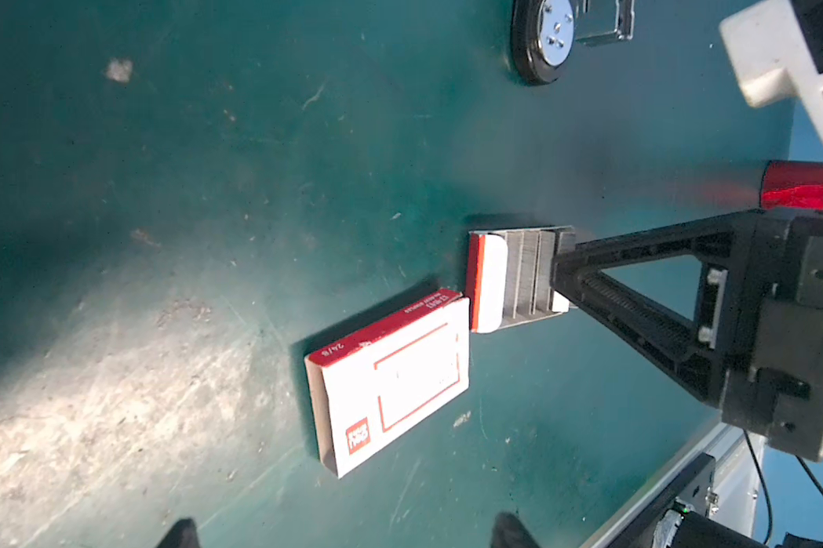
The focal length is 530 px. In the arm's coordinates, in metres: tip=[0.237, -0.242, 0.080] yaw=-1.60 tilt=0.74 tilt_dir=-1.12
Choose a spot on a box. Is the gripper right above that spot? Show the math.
Box: pixel (393, 369)
Where the gripper would land: (180, 395)
Offset right in the picture ≈ 0.072 m
Offset up in the picture ≈ -0.008 m (measured in the arm's xy plane; from this camera angle, the point appears above the landing spot)
Picture right, in the arm's axes = (cos(yaw), sin(yaw)) = (cos(-1.60), sin(-1.60)) = (-0.029, -1.000)
Picture up, in the arm's axes = (-sin(yaw), cos(yaw)) = (1.000, -0.029)
Move = offset right * picture right + offset up * picture up = 0.072 * (-0.029, -1.000) + (-0.008) * (1.000, -0.029) = (-0.010, -0.072) m
Target = tip + move = (0.237, -0.242) + (-0.010, -0.072) = (0.227, -0.314) m
Distance to move = sqrt((-0.010)^2 + (-0.072)^2) = 0.073 m
Lined up (within 0.02 m)? 0.073 >= 0.02, so no
